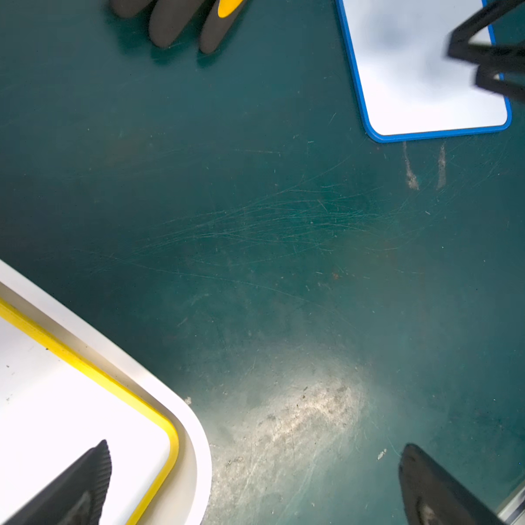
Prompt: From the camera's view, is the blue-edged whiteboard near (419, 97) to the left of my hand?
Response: No.

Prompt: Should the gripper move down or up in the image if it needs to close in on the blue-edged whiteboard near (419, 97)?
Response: Up.

